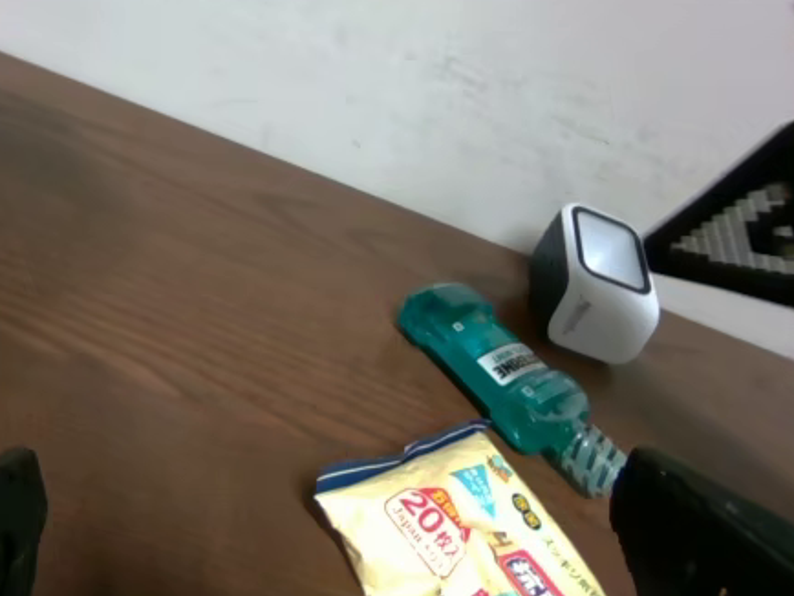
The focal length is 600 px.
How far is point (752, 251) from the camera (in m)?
0.206
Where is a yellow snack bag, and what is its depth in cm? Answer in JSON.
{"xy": [452, 536], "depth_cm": 25.7}
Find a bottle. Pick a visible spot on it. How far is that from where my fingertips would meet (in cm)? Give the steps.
Where the fingertips would meet: at (314, 483), depth ≈ 9.5 cm
Bottle: at (529, 399), depth ≈ 37.8 cm
Ahead = object depth - fingertip depth = 37.8 - 9.5 = 28.3 cm
Right of the fingertips ≈ 13.4 cm
Down from the fingertips ≈ 4.7 cm
Straight-line distance = √(ahead² + right² + down²) = √(28.3² + 13.4² + 4.7²) = 31.7 cm
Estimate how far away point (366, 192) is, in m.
0.612
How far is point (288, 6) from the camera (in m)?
0.537
